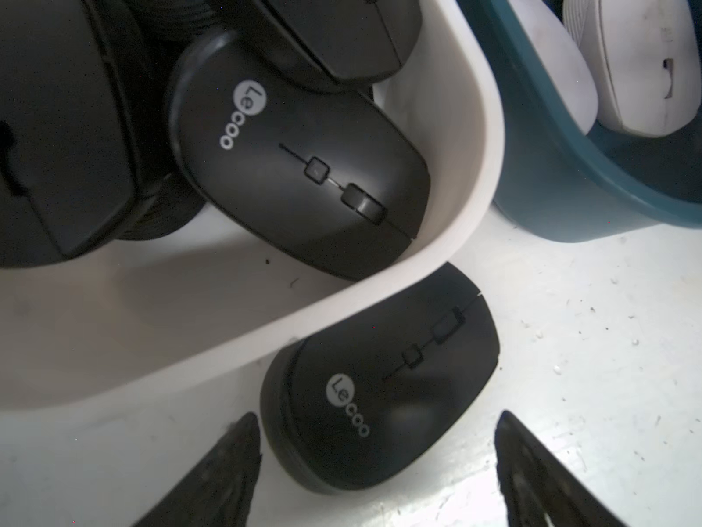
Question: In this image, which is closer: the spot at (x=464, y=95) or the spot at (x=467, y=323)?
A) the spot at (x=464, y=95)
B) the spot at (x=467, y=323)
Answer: A

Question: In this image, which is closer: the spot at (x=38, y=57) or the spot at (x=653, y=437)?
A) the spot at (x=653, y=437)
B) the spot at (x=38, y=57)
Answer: B

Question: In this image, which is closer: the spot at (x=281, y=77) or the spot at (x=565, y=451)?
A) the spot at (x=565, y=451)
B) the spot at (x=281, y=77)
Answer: B

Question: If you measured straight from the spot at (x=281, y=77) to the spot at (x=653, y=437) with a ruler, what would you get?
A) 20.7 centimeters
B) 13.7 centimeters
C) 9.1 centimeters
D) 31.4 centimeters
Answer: A

